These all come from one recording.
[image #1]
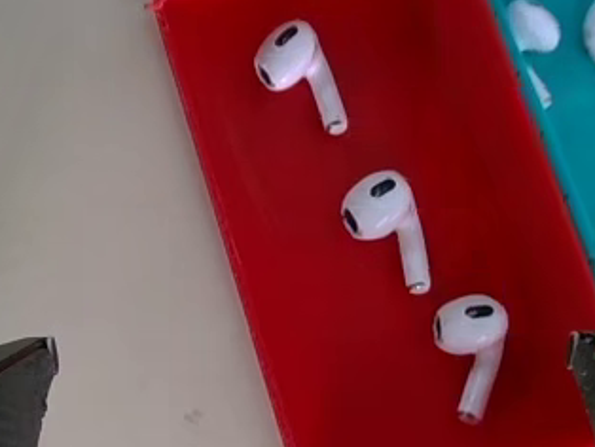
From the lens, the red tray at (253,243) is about 23.5 centimeters away.
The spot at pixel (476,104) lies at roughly 25.1 centimeters from the camera.
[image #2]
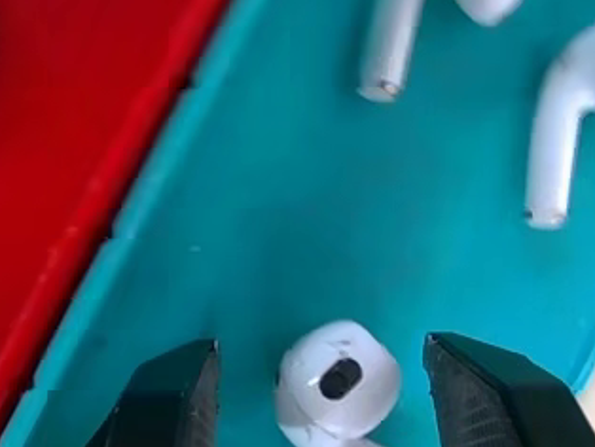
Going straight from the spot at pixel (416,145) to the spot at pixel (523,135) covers 1.9 centimeters.
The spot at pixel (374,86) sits 11.7 centimeters from the camera.
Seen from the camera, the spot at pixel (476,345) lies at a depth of 9.3 centimeters.
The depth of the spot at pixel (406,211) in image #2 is 12.4 centimeters.
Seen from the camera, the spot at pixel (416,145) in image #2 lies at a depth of 12.5 centimeters.
